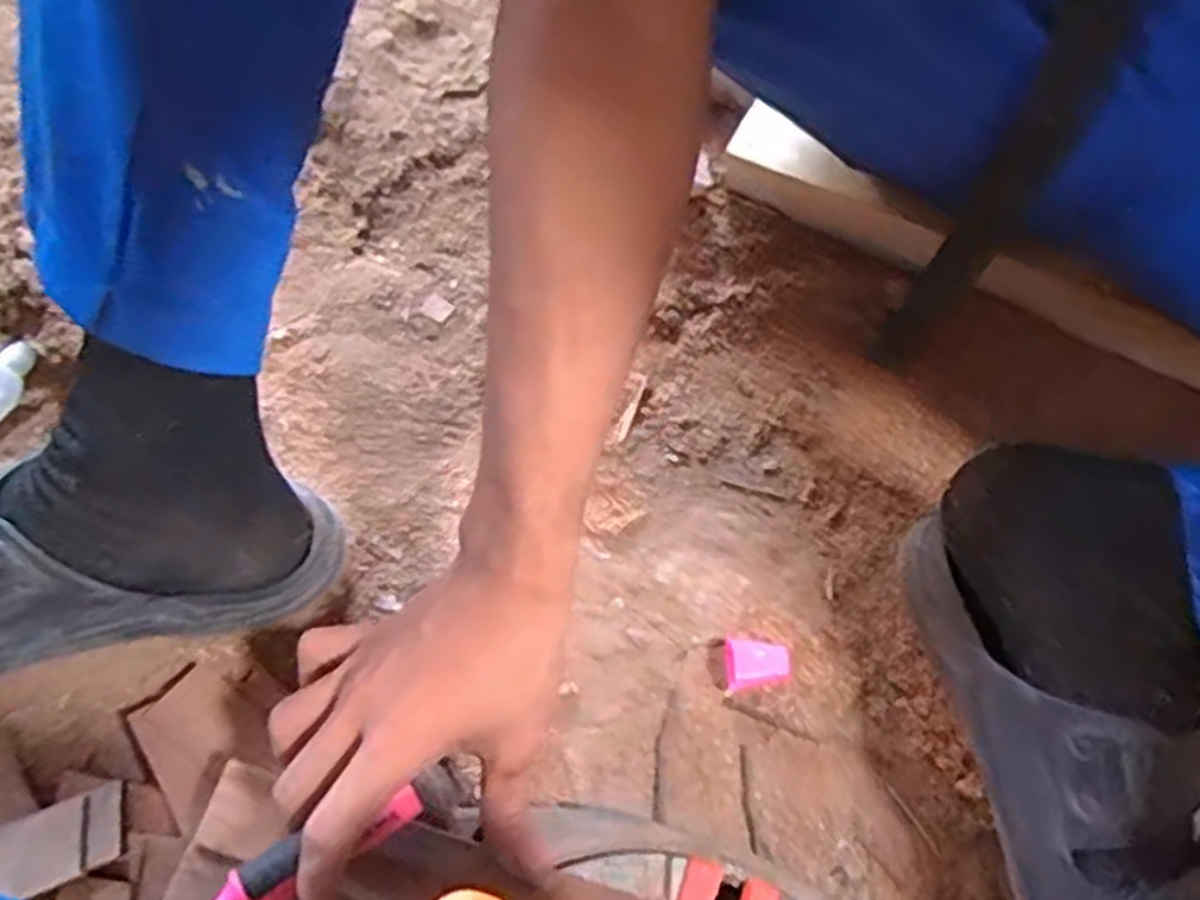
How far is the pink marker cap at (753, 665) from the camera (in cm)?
49.1
